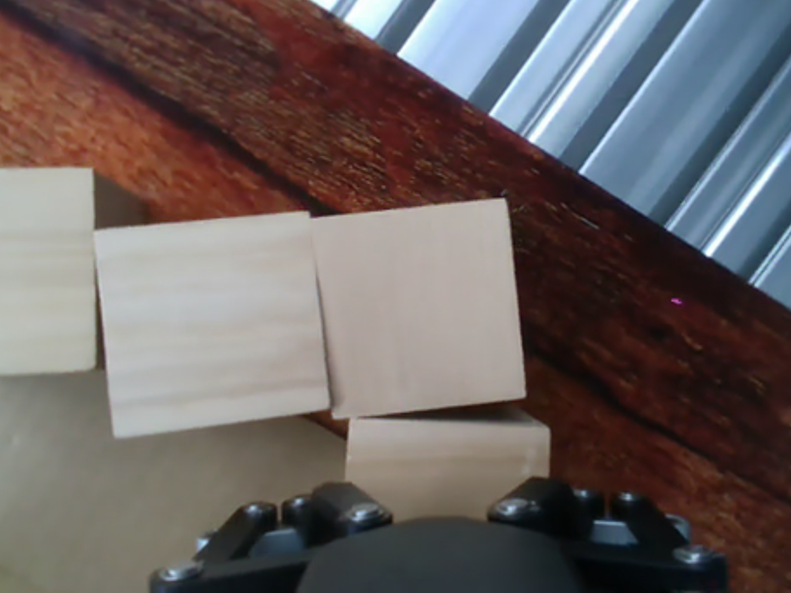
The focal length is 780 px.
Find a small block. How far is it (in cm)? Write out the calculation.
Location: (417, 264)
Edge pixels: (409, 208), (430, 408)
Span in pixels = √((430 - 409)² + (408 - 208)²) = 201 px
Actual span ≈ 5.9 cm
Distance from the camera = focal length · actual span / span in pixels = 780 · 5.9 / 201 = 22.9 cm
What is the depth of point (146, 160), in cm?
28.0
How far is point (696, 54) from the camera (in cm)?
29.4
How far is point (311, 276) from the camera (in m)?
0.227
